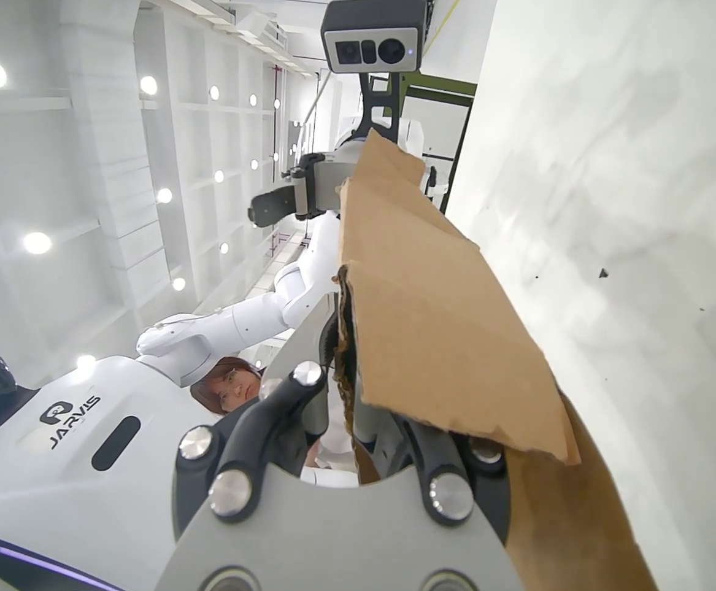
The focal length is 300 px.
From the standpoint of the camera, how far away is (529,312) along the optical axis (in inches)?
11.79

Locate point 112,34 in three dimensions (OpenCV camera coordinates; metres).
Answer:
(-3.068, -3.261, 3.188)

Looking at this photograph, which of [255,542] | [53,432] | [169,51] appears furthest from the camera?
[169,51]

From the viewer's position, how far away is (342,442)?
2.973 feet

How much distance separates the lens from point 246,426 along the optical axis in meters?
0.070

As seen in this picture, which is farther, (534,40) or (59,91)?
(59,91)

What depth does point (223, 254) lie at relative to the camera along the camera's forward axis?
5929 mm

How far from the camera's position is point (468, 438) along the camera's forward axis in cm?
7.2

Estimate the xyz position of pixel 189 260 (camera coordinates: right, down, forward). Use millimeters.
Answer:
(-2936, -614, 4990)

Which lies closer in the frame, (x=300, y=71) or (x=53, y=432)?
(x=53, y=432)

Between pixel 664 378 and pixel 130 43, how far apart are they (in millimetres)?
5640

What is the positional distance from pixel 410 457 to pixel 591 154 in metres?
0.287

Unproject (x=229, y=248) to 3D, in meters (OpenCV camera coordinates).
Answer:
(-2.717, -0.990, 6.085)

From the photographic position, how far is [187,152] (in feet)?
15.075

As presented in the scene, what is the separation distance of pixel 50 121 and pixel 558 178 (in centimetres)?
513.1

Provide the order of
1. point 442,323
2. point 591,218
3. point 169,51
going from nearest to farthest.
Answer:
point 442,323 → point 591,218 → point 169,51

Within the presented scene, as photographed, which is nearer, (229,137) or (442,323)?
(442,323)

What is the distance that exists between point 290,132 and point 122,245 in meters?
4.334

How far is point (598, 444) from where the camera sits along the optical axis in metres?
0.195

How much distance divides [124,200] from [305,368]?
5.137 meters

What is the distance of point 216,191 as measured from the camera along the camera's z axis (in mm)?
5378

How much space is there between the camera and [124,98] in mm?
3544

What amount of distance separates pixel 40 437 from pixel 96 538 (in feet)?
0.408
